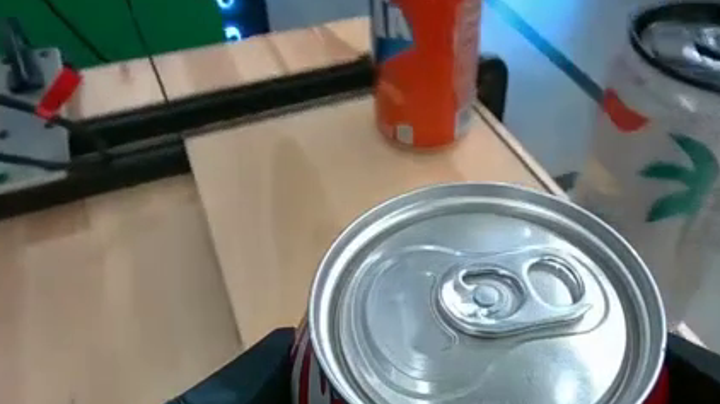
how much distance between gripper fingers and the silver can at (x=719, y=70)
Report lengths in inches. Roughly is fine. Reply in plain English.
From the fingertips, the distance to the silver can at (x=719, y=70) comes to 4 in.
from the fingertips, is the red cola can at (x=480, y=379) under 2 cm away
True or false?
false
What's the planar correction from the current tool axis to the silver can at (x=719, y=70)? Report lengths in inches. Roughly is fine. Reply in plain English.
The alignment correction needed for the silver can at (x=719, y=70) in gripper coordinates is 3 in to the right and 2 in up.
